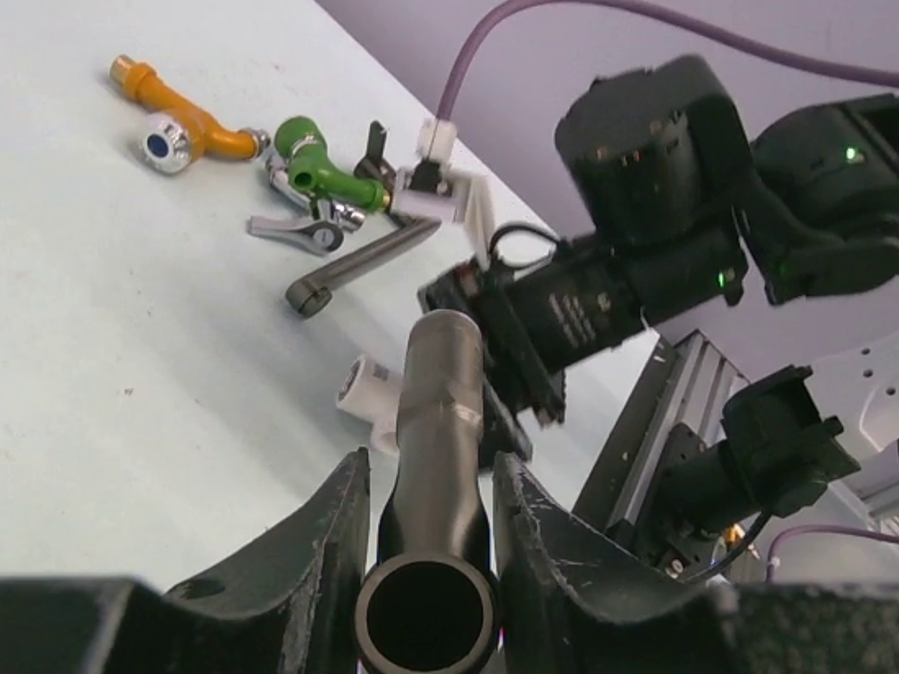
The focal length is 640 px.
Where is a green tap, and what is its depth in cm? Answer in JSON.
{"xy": [298, 141], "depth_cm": 49.8}
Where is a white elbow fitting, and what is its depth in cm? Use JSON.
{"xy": [367, 395], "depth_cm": 38.8}
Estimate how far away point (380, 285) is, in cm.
50.3
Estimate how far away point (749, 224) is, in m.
0.284
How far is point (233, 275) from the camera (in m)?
0.422
